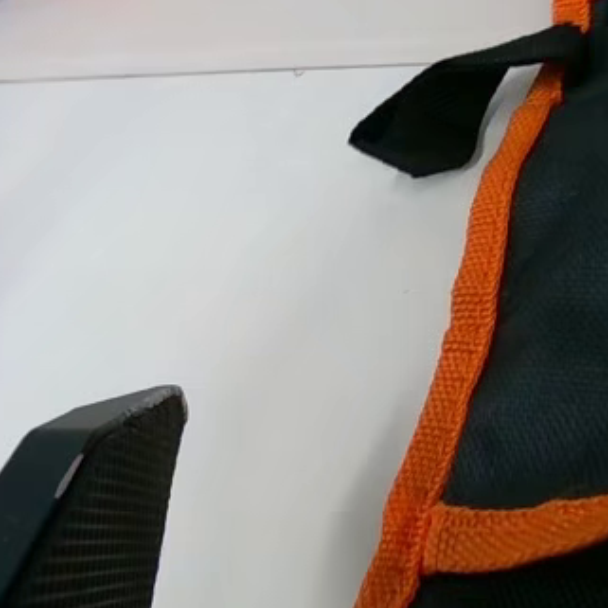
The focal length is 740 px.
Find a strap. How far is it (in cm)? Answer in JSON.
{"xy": [453, 95], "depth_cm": 17.2}
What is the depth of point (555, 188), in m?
0.139
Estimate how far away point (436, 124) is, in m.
0.173
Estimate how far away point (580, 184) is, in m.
0.134
